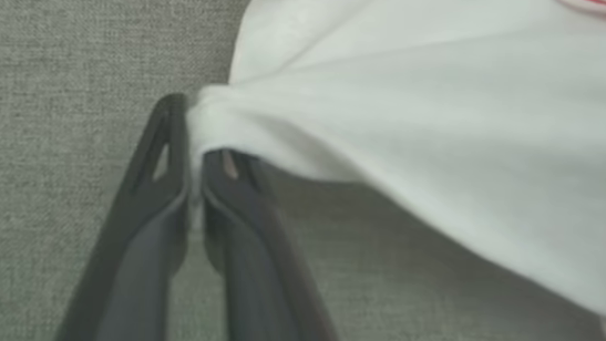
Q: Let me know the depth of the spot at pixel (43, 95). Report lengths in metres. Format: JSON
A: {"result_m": 0.125}
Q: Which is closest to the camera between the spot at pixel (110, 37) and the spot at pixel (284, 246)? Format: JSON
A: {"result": "spot at pixel (284, 246)"}
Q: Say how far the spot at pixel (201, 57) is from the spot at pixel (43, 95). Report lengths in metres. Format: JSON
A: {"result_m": 0.042}
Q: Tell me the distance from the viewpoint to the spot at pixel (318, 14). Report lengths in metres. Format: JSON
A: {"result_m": 0.139}
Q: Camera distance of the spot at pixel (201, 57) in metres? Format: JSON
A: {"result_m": 0.138}
